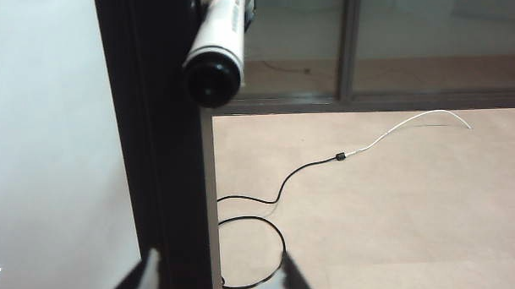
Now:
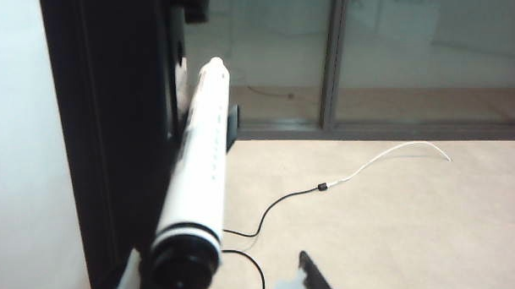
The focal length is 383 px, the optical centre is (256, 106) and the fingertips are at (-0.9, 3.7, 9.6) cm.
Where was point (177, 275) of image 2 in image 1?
[205, 85]
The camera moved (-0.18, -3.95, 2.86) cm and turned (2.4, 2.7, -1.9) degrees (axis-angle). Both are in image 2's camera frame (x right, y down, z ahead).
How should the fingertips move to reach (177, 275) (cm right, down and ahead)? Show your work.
Same point in image 1: (205, 85)
Lens distortion: small
Without the rotation = (205, 85) rotated by (-2.4, -2.7, 1.9) degrees = (187, 99)
Parallax in y = 99 − 275 = -176 px
Pixels from centre = 99 − 106 = -7 px
Depth = (focal length × move down − pixels from centre × move ahead) / parallax = (383 × (-3.95) − (-7) × 2.86) / (-176) = (-1512.85 − (-20.02)) / (-176) = -1492.83 / (-176) = 8.5 cm
Right of the camera = (x − centre x) × depth / focal length = (177 − 256) × 8.5 / 383 = -1.8 cm
Down from the camera = (y − centre y) × depth / focal length = (275 − 106) × 8.5 / 383 = 3.8 cm
From the fingertips = (right, down, depth) − fingertips = (-1.8, 3.8, 8.5) − (-0.9, 3.7, 9.6) = (-0.9, 0.1, -1.1) cm
Between the fingers? yes
